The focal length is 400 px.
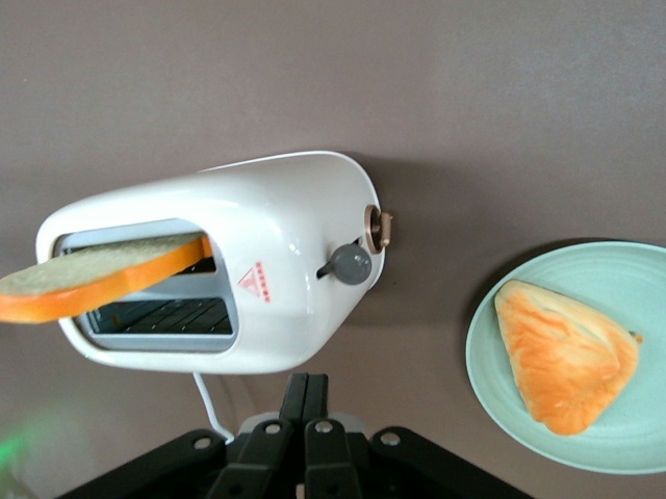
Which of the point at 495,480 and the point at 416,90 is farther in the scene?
the point at 416,90

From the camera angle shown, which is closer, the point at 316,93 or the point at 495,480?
the point at 495,480

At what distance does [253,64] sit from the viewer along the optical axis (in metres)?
0.36

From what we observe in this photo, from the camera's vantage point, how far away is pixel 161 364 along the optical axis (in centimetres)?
27.6

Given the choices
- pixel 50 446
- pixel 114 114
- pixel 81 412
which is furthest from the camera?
pixel 50 446

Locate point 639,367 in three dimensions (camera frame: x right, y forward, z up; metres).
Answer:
(0.239, 0.314, -0.093)

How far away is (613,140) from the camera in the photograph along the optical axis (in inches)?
11.16

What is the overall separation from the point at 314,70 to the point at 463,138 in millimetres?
139

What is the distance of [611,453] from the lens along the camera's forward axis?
334mm

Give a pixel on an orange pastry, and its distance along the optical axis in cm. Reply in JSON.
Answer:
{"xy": [562, 359], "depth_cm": 29.1}

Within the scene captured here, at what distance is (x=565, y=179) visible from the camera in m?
0.30

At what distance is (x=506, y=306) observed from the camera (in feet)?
1.01

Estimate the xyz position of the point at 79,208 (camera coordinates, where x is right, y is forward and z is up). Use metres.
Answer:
(-0.172, 0.265, 0.028)

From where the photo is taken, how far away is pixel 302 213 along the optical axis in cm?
23.0

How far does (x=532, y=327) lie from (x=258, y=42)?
1.079 feet

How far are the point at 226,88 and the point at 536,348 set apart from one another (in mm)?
348

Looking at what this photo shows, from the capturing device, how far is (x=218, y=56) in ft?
1.21

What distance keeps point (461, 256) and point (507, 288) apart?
0.05 meters
